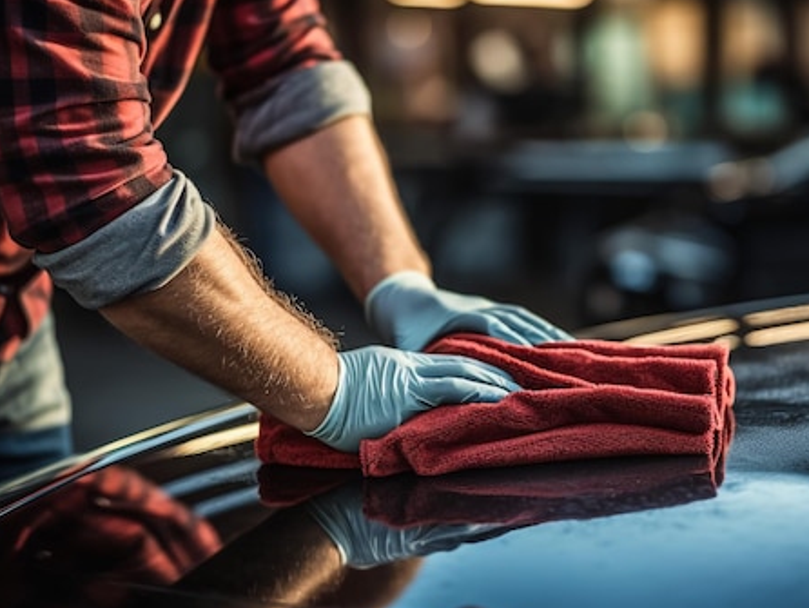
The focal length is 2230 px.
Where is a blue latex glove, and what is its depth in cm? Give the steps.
Location: (401, 391)
Opposite edges: (307, 432), (501, 371)
Size in pixels = √((501 - 307)² + (432 - 371)²) = 203 px
Actual size ≈ 16.0 cm
Distance = focal length · actual size / size in pixels = 2230 · 16.0 / 203 = 175.8 cm
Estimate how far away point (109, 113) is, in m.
1.729
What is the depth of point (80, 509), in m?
1.685
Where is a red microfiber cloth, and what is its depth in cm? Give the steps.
Location: (546, 411)
Opposite edges: (256, 451), (731, 385)
Size in pixels = √((731 - 256)² + (451 - 385)²) = 480 px
Actual size ≈ 35.5 cm
Distance = focal length · actual size / size in pixels = 2230 · 35.5 / 480 = 164.9 cm
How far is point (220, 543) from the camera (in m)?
1.560
